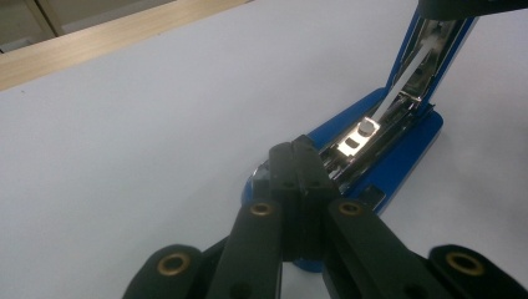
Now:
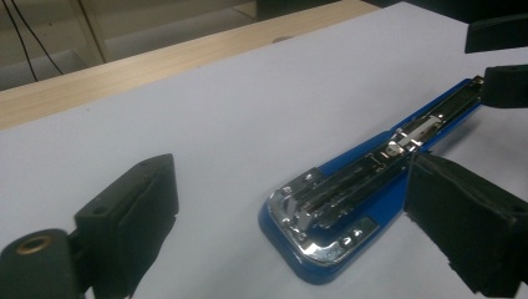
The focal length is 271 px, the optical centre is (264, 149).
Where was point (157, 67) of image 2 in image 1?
[112, 41]
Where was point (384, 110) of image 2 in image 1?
[374, 66]
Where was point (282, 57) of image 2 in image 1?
[255, 18]
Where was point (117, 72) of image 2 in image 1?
[64, 49]
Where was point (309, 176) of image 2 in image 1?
[299, 144]
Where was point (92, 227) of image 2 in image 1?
on the gripper
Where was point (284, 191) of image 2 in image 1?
[268, 166]
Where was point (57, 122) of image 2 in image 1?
out of view
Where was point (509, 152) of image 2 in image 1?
[514, 101]
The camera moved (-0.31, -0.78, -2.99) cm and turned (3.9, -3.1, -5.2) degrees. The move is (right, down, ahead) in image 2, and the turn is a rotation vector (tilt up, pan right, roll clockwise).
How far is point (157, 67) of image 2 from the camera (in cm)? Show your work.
Same point in image 1: (112, 41)
Lens distortion: small
Corrected for the turn = (112, 41) rotated by (-3.9, 3.1, 5.2) degrees = (143, 53)
Parallax in x = 143 - 157 = -14 px
Pixels from centre = 143 - 264 = -121 px
Depth = (focal length * move right - pixels from centre * move ahead) / parallax = (271 * (-0.31) - (-121) * (-2.99)) / (-14) = (-84.01 - 361.79) / (-14) = -445.8 / (-14) = 31.8 cm
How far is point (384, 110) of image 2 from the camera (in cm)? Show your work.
Same point in image 1: (374, 66)
Lens distortion: small
Corrected for the turn = (374, 66) rotated by (-3.9, 3.1, 5.2) degrees = (396, 95)
Parallax in y = 95 - 110 = -15 px
Pixels from centre = 95 - 149 = -54 px
Depth = (focal length * move down - pixels from centre * move ahead) / parallax = (271 * (-0.78) - (-54) * (-2.99)) / (-15) = (-211.38 - 161.46) / (-15) = -372.84 / (-15) = 24.9 cm
